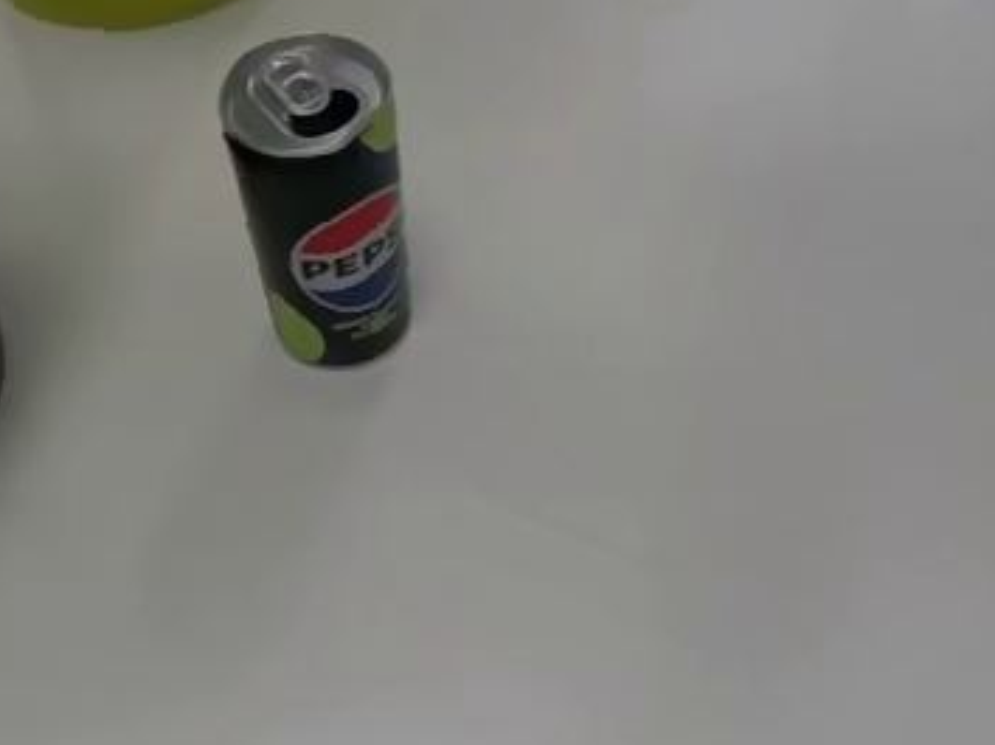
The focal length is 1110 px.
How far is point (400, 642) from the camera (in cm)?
35.3
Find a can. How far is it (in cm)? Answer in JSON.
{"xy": [313, 144], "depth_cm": 32.0}
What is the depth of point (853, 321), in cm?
40.5
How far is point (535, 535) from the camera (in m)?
0.37
